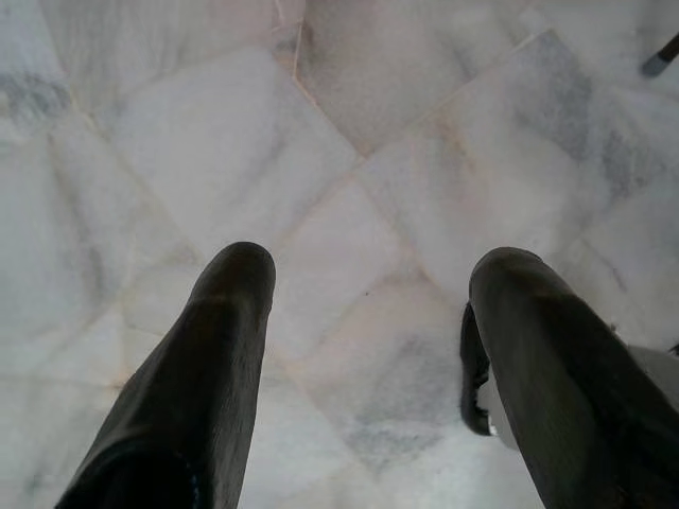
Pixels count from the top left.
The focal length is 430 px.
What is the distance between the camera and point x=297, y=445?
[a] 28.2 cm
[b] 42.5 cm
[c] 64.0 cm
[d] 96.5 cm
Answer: [c]
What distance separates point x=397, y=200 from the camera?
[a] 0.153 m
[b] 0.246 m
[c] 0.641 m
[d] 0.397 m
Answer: [c]
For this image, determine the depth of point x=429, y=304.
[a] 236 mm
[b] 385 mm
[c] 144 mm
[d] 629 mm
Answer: [d]
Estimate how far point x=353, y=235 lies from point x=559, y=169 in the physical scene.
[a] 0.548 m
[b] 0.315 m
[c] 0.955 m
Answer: [b]
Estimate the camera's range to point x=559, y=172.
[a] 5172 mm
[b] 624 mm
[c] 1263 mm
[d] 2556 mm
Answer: [b]
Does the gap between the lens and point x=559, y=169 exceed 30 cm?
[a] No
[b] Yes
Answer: [b]
